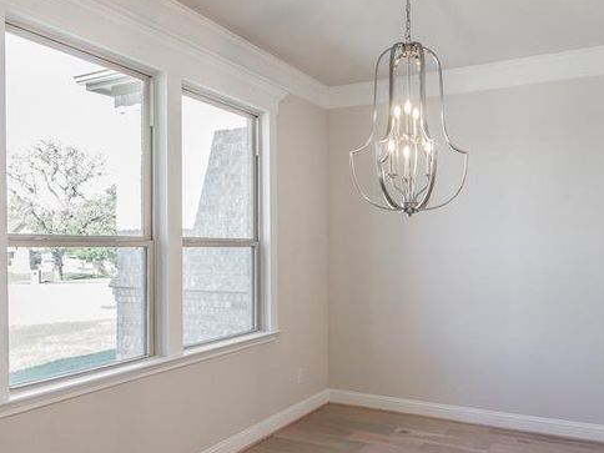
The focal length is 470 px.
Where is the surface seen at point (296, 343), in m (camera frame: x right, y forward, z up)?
(-0.01, 3.99, -0.98)

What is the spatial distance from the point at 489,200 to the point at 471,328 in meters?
1.04

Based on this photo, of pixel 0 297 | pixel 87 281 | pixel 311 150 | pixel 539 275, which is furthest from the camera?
pixel 311 150

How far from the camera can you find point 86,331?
8.84ft

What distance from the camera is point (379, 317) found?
409 cm

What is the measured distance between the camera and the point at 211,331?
3.41m

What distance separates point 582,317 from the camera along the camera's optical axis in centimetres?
313

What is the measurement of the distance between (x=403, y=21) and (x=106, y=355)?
2.62m

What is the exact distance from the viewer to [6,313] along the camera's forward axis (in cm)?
230

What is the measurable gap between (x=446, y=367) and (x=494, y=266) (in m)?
0.93

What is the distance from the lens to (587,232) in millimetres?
3143

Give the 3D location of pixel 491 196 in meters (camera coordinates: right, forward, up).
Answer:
(1.51, 3.55, 0.24)

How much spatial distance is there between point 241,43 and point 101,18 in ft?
3.27

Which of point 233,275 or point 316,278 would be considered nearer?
point 233,275

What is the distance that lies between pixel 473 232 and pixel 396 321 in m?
1.02

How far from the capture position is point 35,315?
248cm

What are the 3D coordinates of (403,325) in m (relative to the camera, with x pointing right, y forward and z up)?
(0.89, 3.95, -0.85)

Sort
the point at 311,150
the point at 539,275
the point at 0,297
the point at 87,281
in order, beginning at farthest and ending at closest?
the point at 311,150 → the point at 539,275 → the point at 87,281 → the point at 0,297

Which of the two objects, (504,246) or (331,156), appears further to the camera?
(331,156)

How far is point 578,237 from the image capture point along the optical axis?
10.4ft

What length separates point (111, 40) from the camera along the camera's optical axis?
108 inches

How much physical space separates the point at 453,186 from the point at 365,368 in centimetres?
178

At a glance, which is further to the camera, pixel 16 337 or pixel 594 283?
pixel 594 283
